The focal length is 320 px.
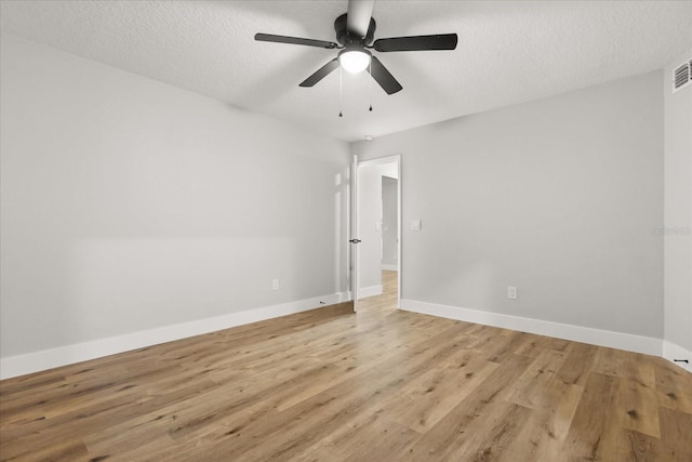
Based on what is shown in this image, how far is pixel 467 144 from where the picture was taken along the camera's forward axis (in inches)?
153

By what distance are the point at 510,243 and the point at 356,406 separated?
8.33 feet

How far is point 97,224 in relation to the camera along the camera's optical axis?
2711 millimetres

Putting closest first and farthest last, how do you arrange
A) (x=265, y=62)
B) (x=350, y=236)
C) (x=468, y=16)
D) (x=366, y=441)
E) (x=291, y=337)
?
(x=366, y=441)
(x=468, y=16)
(x=265, y=62)
(x=291, y=337)
(x=350, y=236)

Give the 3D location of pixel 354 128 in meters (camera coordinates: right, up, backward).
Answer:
(0.11, 1.38, -4.36)

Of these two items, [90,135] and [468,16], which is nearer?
[468,16]

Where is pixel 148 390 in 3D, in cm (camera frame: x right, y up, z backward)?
(-131, -106, -215)

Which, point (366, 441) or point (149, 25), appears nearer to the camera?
point (366, 441)

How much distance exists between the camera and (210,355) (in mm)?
2762

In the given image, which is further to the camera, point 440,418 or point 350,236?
point 350,236

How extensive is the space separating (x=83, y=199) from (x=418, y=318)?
3572 mm

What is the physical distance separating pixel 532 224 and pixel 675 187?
1.09 metres

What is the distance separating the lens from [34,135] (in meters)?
2.43

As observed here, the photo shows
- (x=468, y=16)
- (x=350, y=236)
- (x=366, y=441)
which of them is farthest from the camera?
(x=350, y=236)

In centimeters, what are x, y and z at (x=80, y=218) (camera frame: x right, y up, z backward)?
(-216, 11, -263)

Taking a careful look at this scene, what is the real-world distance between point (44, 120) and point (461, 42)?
3.20m

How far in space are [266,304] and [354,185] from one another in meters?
2.16

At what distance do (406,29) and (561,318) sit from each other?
3009 millimetres

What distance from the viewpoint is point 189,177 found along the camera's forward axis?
10.8 ft

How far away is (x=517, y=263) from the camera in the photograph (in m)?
3.50

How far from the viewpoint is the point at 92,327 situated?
8.77 ft

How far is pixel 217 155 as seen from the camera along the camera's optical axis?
3506 mm

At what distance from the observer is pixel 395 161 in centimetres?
465
